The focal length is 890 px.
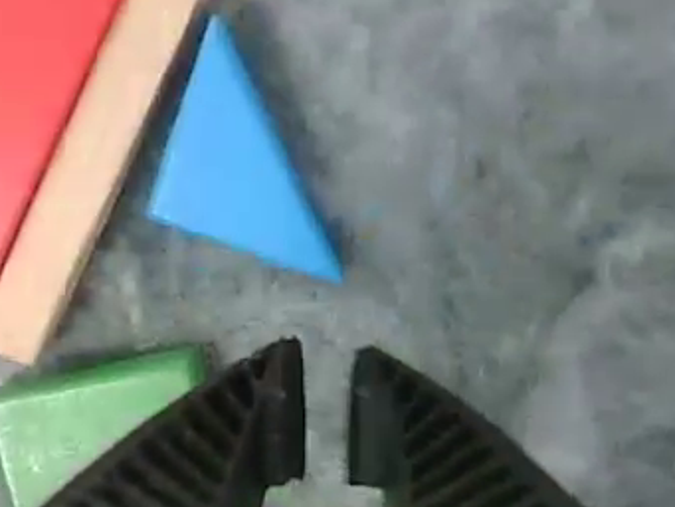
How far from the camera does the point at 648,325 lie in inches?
6.25

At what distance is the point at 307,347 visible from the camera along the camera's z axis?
159mm

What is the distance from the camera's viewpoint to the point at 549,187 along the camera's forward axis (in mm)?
156

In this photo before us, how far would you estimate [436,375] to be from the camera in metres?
0.160

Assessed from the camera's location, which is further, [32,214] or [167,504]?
[32,214]

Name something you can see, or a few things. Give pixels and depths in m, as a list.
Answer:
- green square (94, 420): 0.153 m
- light blue triangle (232, 185): 0.146 m

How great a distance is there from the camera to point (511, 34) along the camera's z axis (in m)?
0.152

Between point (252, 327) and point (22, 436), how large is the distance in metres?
0.042

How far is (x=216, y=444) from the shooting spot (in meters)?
0.110

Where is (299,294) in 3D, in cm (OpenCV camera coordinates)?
(-0.7, 0.7, 15.8)

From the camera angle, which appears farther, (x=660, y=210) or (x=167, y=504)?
(x=660, y=210)

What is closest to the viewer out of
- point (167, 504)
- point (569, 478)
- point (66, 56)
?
point (167, 504)

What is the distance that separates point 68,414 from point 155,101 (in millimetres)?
54

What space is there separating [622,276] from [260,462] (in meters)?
0.077

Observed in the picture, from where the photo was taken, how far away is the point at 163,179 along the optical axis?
14.6 cm

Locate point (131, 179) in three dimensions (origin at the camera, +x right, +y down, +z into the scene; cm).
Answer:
(-3.5, -1.3, 15.4)

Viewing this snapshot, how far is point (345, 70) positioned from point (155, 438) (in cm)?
7.5

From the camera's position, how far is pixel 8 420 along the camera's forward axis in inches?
6.04
